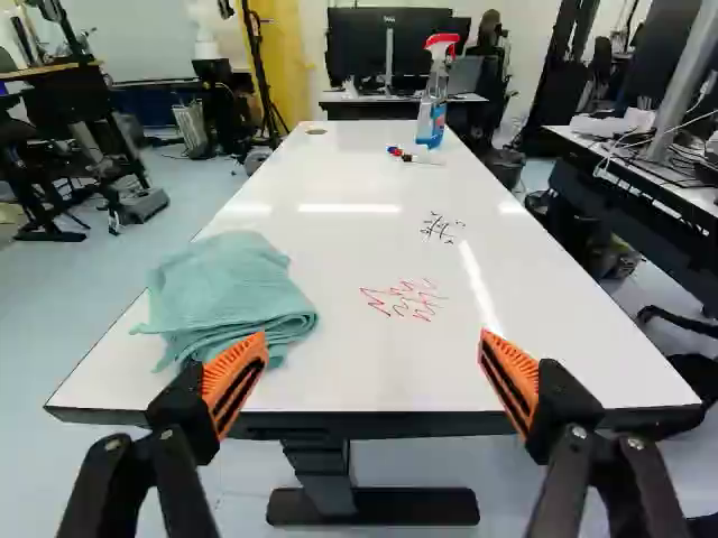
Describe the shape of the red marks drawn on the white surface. Jagged zigzags
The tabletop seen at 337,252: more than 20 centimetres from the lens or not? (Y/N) Y.
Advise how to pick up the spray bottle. Grip it upright, avoiding the trigger
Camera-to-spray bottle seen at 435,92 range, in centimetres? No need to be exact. The range from the camera to the spray bottle seen at 435,92 is 74 centimetres.
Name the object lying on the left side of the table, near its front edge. A teal cloth
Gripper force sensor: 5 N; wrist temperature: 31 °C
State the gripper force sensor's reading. The gripper force sensor reads 5 N.
